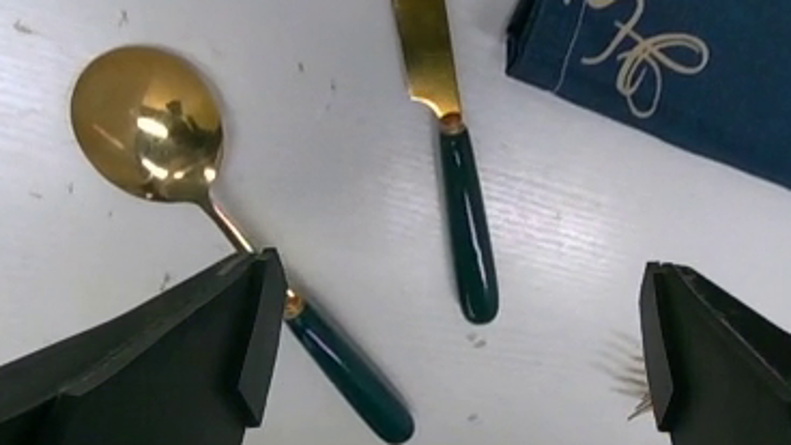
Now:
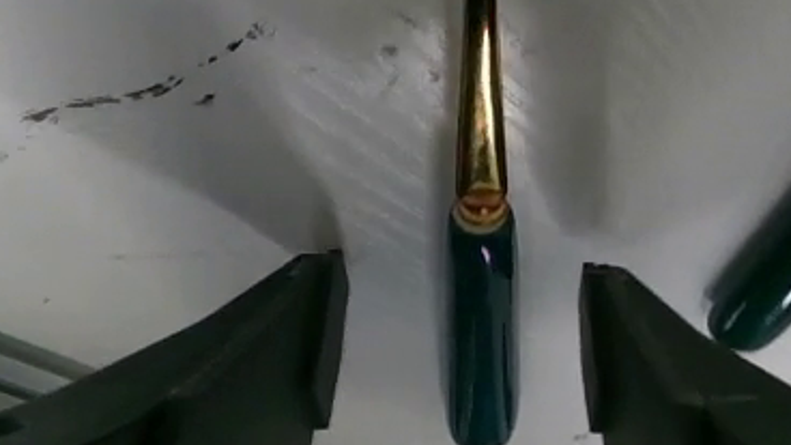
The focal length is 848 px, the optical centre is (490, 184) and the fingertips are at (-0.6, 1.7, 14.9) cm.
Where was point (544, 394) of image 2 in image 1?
[432, 391]
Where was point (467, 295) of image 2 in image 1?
[319, 349]
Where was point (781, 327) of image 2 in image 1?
[495, 291]
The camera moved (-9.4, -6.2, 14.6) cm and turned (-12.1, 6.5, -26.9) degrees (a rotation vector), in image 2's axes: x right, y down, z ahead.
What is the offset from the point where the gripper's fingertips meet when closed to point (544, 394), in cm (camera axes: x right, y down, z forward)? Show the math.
Same point in image 1: (432, 391)
Lens distortion: small
With the camera's turn undone = (432, 391) rotated by (12.1, -6.5, 26.9) degrees = (294, 146)
Parallax in x = 294 - 544 = -250 px
Pixels from centre = 294 - 490 = -196 px
Depth = (focal length * move right - pixels from centre * move ahead) / parallax = (848 * (-9.4) - (-196) * 14.6) / (-250) = (-7971.2 - (-2861.6)) / (-250) = -5109.6 / (-250) = 20.4 cm
Right of the camera = (x - centre x) * depth / focal length = (544 - 490) * 20.4 / 848 = 1.3 cm
Down from the camera = (y - centre y) * depth / focal length = (394 - 184) * 20.4 / 848 = 5.1 cm
Offset = (right, down, depth) - fingertips = (1.3, 5.1, 20.4) - (-0.6, 1.7, 14.9) = (1.9, 3.4, 5.5) cm
Between the fingers? no
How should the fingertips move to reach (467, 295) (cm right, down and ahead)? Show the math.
Same point in image 1: (319, 349)
Lens distortion: small
With the camera's turn undone = (319, 349) rotated by (12.1, -6.5, 26.9) degrees = (205, 57)
Parallax in x = 205 - 467 = -262 px
Pixels from centre = 205 - 490 = -285 px
Depth = (focal length * move right - pixels from centre * move ahead) / parallax = (848 * (-9.4) - (-285) * 14.6) / (-262) = (-7971.2 - (-4161)) / (-262) = -3810.2 / (-262) = 14.5 cm
Right of the camera = (x - centre x) * depth / focal length = (467 - 490) * 14.5 / 848 = -0.4 cm
Down from the camera = (y - centre y) * depth / focal length = (295 - 184) * 14.5 / 848 = 1.9 cm
Offset = (right, down, depth) - fingertips = (-0.4, 1.9, 14.5) - (-0.6, 1.7, 14.9) = (0.2, 0.2, -0.4) cm
Between the fingers? yes
